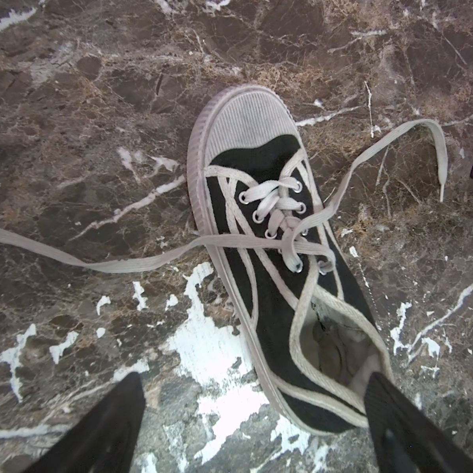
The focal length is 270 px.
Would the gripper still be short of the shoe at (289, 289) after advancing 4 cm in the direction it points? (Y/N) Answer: Y
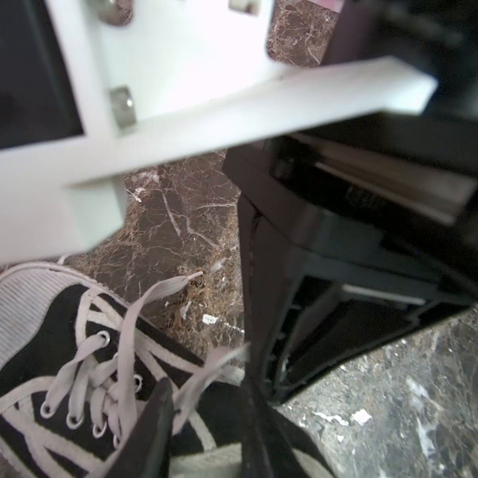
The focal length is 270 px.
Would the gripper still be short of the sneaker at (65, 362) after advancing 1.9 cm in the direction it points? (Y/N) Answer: Y
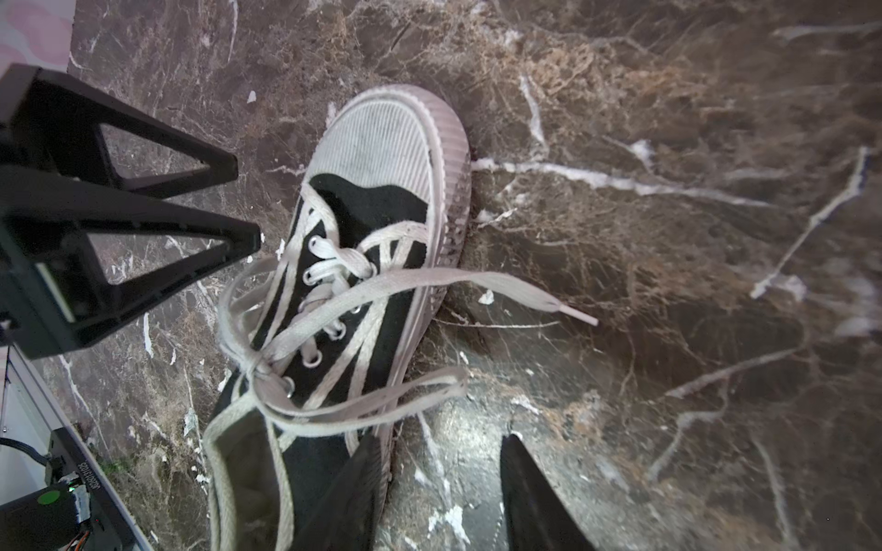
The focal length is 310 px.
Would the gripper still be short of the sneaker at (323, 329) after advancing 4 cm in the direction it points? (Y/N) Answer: Y
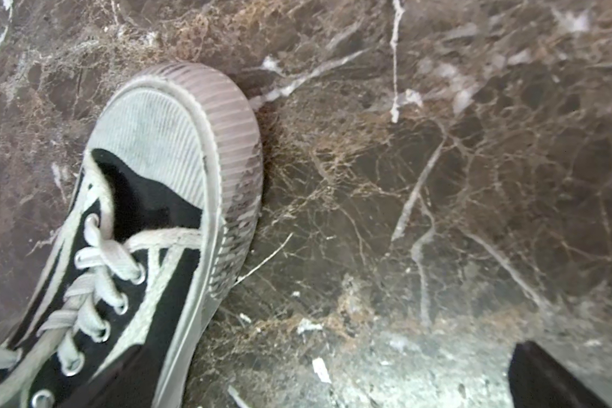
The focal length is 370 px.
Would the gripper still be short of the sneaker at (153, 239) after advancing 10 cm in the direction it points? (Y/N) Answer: N
